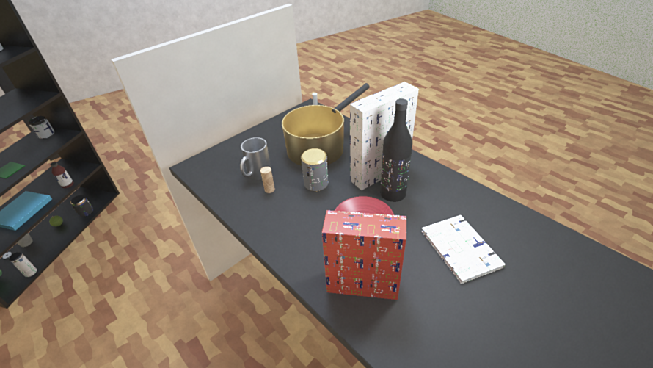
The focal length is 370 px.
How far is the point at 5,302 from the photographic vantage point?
1.698m

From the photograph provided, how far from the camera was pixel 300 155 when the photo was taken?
1.190 metres

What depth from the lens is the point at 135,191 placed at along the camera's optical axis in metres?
2.282

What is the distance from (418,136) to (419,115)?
0.270 m

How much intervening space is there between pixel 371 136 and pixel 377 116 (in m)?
0.058

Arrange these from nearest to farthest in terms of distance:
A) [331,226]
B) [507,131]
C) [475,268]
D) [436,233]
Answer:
1. [331,226]
2. [475,268]
3. [436,233]
4. [507,131]

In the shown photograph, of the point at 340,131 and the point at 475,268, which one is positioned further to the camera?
the point at 340,131

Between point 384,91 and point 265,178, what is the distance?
415 mm

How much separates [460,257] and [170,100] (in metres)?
1.000

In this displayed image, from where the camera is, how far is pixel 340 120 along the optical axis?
4.111 feet

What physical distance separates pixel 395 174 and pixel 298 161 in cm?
34.7

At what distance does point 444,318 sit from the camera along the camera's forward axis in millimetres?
803

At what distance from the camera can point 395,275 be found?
783 mm

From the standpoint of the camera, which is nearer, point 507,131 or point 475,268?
point 475,268

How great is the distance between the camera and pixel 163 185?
2.311m

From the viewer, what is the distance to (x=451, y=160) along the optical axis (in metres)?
2.358

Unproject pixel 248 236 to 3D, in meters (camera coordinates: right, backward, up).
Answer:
(-0.210, -1.005, -0.140)

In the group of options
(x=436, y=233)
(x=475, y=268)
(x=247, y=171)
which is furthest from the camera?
(x=247, y=171)

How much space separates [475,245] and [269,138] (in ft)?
2.559

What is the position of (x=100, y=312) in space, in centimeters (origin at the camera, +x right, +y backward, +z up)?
(-100.9, -167.1, -57.4)

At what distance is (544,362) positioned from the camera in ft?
2.380

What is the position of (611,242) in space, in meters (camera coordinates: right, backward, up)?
(1.386, -1.823, -0.285)
